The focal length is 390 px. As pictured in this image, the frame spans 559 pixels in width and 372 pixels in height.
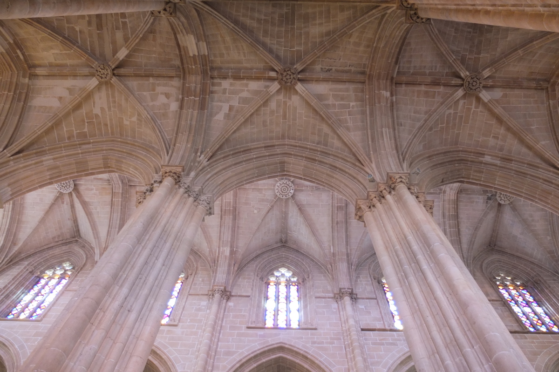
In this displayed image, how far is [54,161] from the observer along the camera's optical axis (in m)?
10.9

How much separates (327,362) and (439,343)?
6023 millimetres

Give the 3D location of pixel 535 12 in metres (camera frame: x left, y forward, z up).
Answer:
(-3.22, 4.88, 2.18)

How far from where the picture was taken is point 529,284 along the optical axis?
46.9 feet

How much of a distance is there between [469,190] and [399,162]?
611cm

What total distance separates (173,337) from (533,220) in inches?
543

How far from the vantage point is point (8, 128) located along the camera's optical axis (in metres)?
10.9

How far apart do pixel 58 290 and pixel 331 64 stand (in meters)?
12.0

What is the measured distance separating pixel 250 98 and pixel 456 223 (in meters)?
9.16

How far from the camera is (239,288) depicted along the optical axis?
45.2ft

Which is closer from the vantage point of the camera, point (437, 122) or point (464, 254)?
point (437, 122)

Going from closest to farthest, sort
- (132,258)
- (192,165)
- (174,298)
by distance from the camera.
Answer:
(132,258) < (192,165) < (174,298)

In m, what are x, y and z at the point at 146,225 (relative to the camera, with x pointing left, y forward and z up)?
(2.60, 7.60, -0.77)

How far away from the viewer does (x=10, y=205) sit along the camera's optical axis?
1473 cm

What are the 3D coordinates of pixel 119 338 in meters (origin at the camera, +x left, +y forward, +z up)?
(2.39, 5.79, -2.27)

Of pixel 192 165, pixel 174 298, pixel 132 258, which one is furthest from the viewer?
pixel 174 298

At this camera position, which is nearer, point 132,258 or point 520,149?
point 132,258

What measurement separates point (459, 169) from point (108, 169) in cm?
1032

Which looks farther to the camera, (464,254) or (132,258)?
(464,254)

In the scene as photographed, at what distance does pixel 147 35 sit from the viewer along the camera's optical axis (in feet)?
36.6

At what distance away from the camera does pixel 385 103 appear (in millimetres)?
11758

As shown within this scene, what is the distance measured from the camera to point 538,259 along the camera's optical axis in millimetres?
14891

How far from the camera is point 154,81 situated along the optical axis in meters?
11.8
